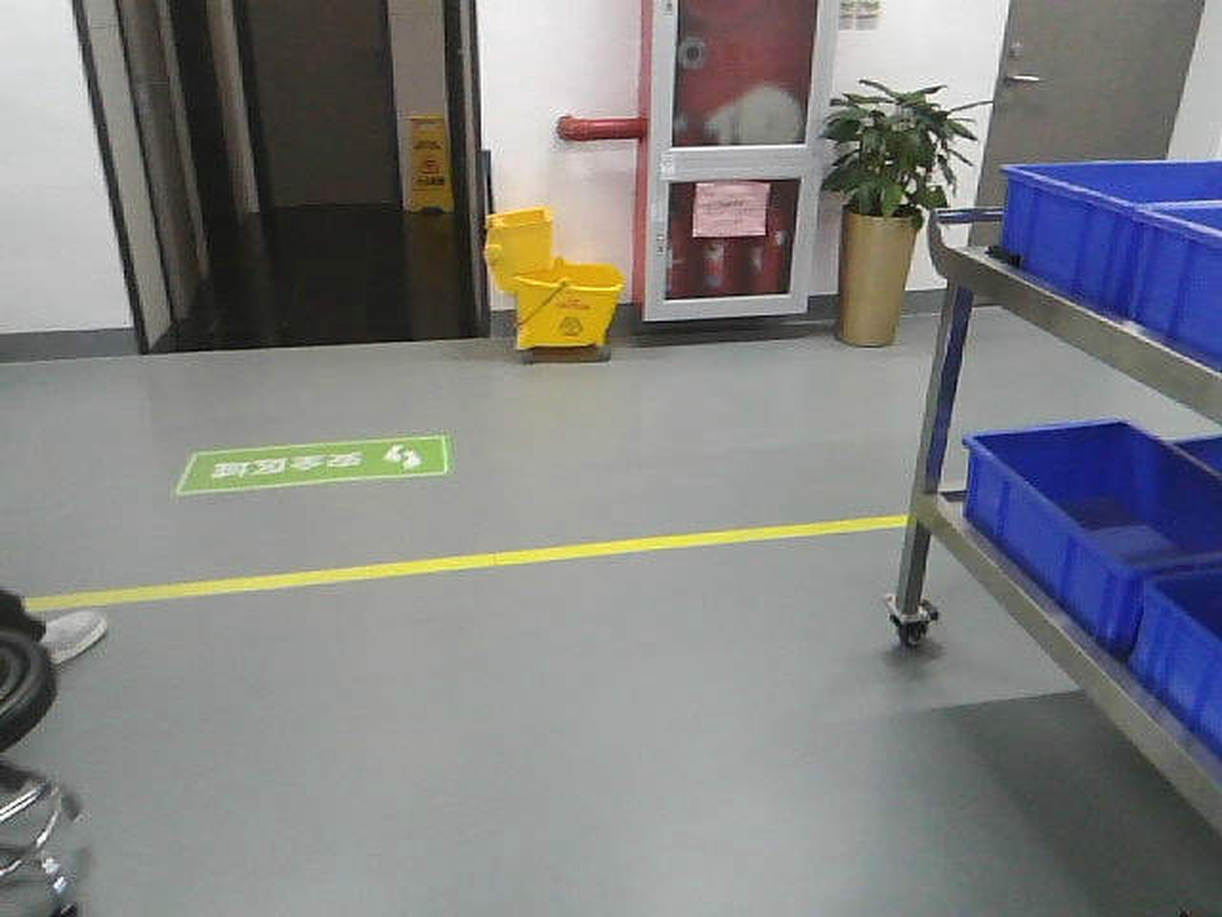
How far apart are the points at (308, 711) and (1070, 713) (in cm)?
153.3
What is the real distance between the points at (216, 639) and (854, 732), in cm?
139.0
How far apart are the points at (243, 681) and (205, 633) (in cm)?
21.8
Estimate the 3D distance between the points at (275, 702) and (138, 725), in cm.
25.9
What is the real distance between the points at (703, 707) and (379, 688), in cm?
67.5
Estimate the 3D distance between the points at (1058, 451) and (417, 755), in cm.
137.2
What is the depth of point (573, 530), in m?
2.44
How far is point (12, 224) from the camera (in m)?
3.30
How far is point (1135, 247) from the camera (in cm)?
131.1
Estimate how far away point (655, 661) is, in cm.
205.0
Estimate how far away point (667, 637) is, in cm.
211.0
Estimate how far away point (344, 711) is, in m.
1.95
